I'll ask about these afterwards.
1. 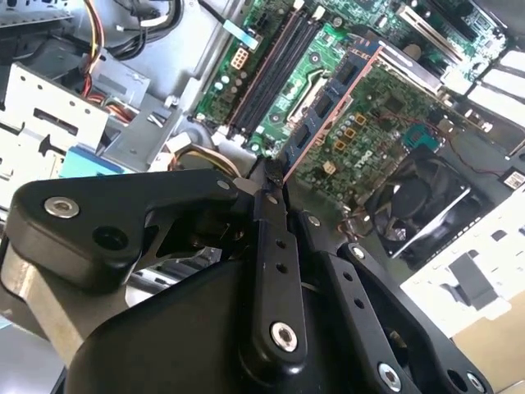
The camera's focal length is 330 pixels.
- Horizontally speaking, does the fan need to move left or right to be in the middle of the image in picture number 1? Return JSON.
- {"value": "left"}
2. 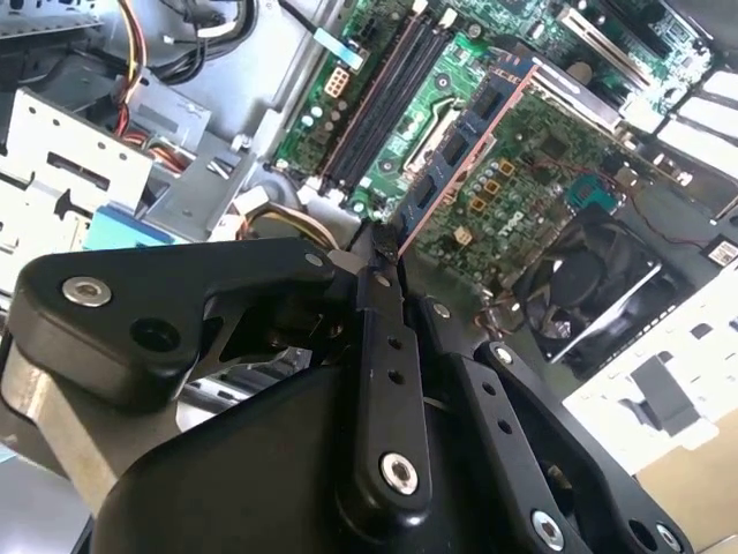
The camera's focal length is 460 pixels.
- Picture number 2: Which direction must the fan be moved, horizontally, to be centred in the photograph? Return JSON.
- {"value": "left"}
